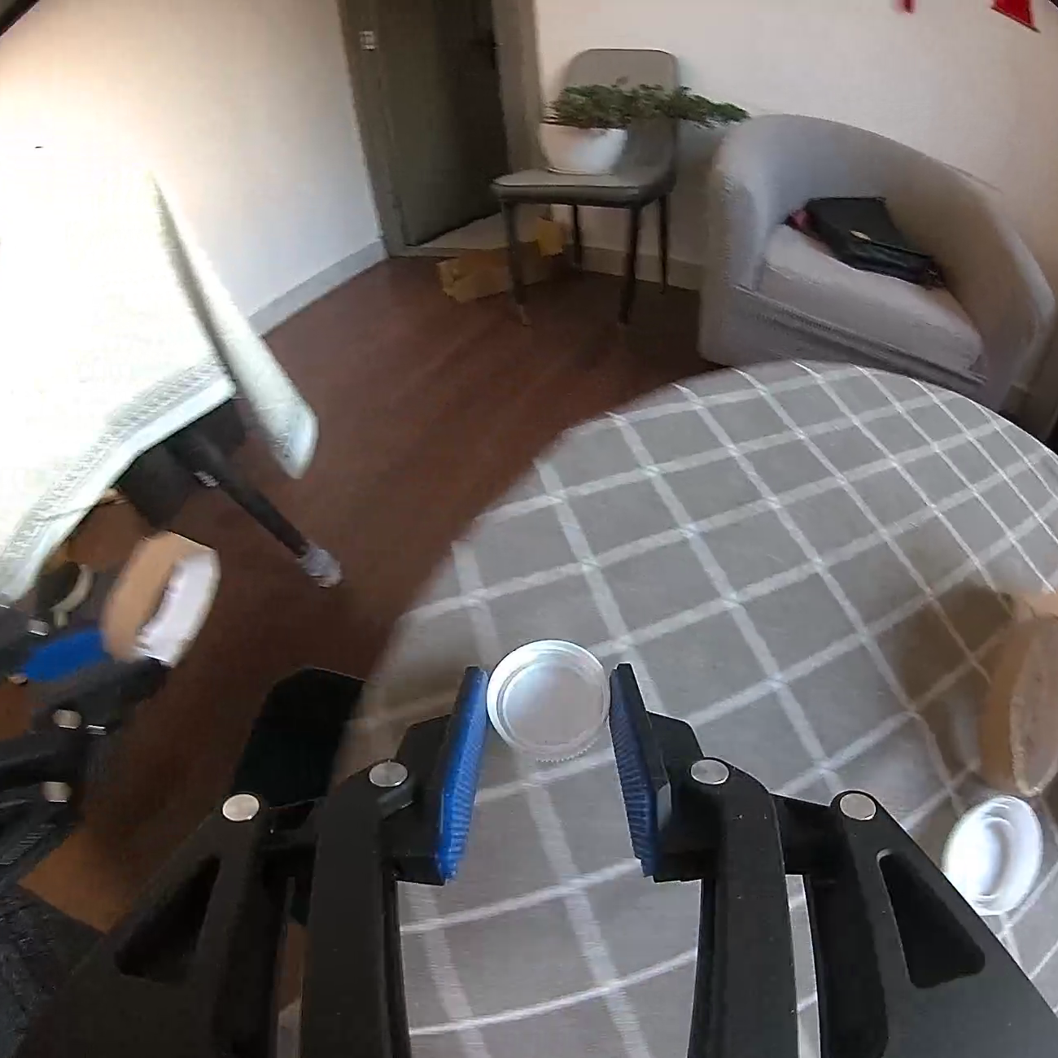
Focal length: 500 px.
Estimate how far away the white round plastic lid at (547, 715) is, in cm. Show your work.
Physical size ≈ 3.0 cm
Edges: (547, 640), (547, 761)
Apparent size = 761 − 640 = 121 px
Distance from the camera = focal length × physical size ÷ apparent size = 500 × 3.0 ÷ 121 = 12.4 cm
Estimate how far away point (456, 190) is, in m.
1.95
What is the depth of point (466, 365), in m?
1.21
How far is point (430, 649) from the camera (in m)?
0.15
